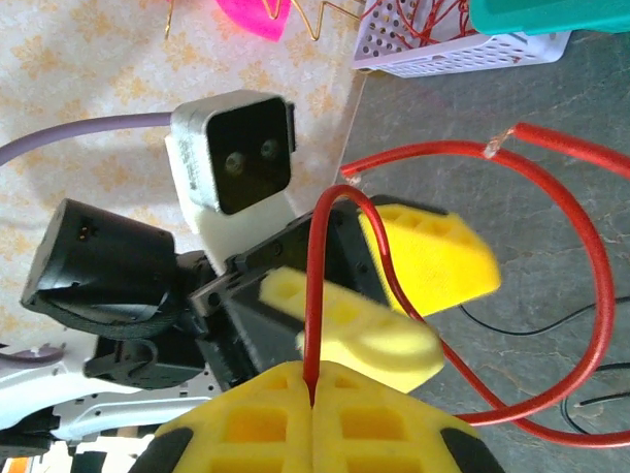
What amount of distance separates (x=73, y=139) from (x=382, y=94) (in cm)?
47.3

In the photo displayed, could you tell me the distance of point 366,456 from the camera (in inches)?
2.27

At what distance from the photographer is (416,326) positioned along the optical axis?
0.113 metres

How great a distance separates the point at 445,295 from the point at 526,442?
22.2 cm

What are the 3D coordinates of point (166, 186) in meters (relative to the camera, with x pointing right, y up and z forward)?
(-0.251, 0.085, 0.680)

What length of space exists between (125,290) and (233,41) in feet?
1.828

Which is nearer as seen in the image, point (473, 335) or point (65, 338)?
point (65, 338)

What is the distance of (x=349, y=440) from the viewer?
6.1 centimetres

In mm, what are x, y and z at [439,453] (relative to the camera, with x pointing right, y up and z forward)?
(18, -31, 57)

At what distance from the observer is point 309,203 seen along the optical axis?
30.72 inches

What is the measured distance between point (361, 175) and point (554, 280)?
34.1cm

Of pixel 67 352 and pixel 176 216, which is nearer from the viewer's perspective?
pixel 67 352

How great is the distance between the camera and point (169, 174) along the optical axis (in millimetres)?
676

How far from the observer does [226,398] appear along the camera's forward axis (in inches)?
2.88

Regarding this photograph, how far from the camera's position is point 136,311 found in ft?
0.682

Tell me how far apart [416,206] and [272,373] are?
0.408ft

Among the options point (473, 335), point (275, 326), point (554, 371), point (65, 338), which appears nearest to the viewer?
point (275, 326)

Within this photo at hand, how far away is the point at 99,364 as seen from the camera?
0.287 metres

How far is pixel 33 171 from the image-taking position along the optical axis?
0.607 metres

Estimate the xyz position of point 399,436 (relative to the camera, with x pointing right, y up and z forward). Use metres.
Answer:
(0.014, -0.033, 0.067)

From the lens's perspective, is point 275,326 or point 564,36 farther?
point 564,36

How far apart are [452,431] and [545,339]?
0.295 meters

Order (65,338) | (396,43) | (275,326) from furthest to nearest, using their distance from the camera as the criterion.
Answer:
(396,43) → (65,338) → (275,326)
